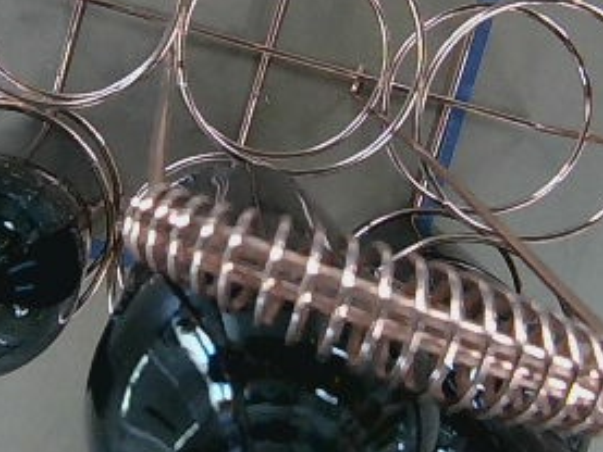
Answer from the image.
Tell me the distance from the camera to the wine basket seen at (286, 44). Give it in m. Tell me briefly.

It's 0.458 m away.

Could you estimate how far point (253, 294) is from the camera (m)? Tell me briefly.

0.156 m.

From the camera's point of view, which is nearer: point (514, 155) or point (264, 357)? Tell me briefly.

Looks like point (264, 357).

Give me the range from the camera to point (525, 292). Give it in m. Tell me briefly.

Point (525, 292) sits about 0.491 m away.

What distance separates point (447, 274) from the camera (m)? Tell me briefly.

It's roughly 0.163 m from the lens.

